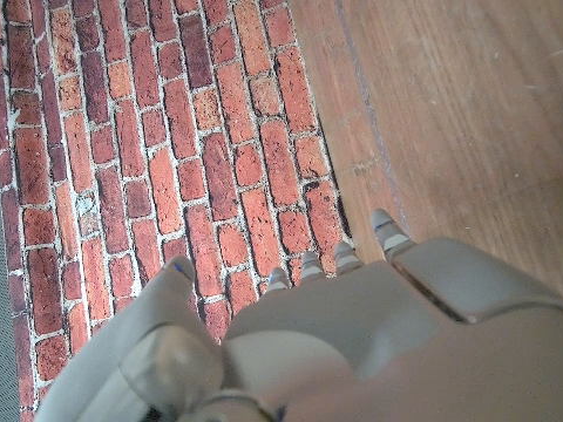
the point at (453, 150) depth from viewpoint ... 17 centimetres
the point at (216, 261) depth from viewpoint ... 56 centimetres
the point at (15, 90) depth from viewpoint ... 65 centimetres
